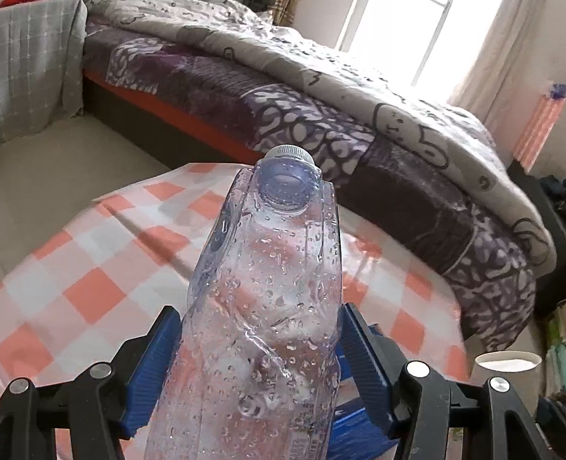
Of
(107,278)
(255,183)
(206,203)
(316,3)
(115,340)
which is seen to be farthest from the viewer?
(316,3)

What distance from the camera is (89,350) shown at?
229 millimetres

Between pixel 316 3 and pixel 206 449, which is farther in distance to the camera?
pixel 316 3

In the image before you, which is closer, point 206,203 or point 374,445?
point 374,445

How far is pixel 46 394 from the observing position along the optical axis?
55 mm

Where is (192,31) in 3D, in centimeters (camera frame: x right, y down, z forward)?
(-28.0, -65.0, 79.2)

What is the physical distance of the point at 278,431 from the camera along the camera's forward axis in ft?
0.256

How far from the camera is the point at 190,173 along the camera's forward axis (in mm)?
522

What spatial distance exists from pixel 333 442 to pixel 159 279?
247 mm

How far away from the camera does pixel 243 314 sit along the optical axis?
10.3 centimetres

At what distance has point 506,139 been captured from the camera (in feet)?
5.921

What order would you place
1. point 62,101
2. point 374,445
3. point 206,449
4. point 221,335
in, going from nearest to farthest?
point 206,449 < point 221,335 < point 374,445 < point 62,101

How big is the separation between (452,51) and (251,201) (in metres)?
2.570

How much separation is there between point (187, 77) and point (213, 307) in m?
0.711

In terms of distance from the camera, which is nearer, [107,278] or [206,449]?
[206,449]

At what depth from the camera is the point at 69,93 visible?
85.5 centimetres

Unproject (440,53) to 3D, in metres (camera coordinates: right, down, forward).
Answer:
(1.285, -1.404, 1.862)

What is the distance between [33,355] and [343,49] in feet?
8.946

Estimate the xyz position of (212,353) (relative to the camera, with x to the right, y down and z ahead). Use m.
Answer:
(-0.023, 0.041, 0.092)

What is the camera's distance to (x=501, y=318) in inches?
18.81

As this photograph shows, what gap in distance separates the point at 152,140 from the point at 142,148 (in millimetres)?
82

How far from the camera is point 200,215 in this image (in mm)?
408

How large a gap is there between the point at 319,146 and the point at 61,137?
3.015 feet
